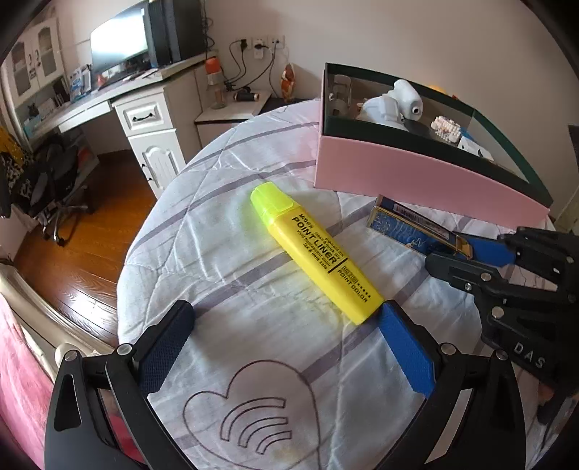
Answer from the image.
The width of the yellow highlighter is 2.4 cm.
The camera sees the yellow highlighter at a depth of 11.7 cm.
